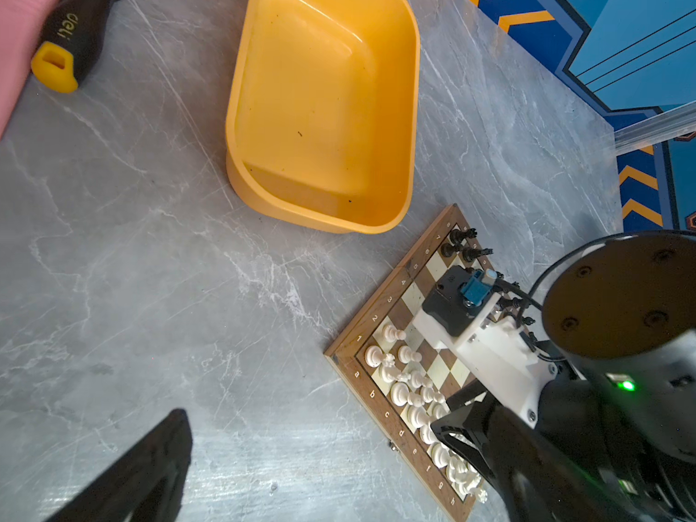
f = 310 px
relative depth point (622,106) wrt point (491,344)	49.3 centimetres
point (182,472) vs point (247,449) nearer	Point (182,472)
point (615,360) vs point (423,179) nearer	Point (615,360)
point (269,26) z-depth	29.2 centimetres
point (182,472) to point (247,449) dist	18.1 centimetres
